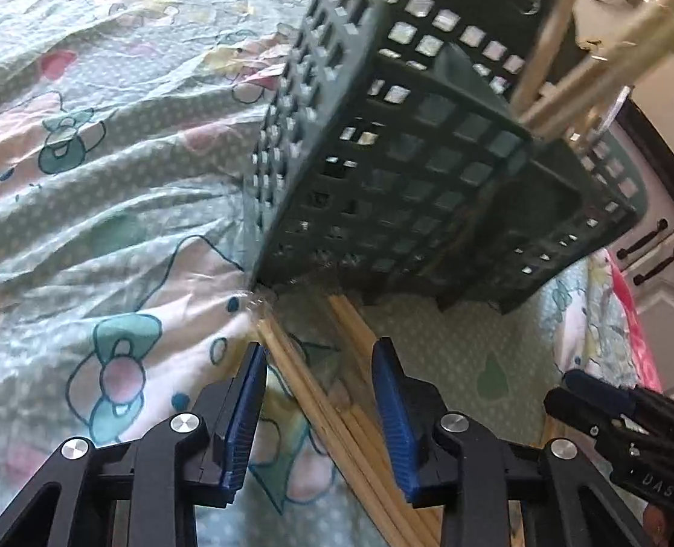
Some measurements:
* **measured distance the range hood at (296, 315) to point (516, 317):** Not in frame
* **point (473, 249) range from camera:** 16.1 cm
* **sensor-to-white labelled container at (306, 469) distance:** No white labelled container visible
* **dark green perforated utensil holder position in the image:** (441, 165)
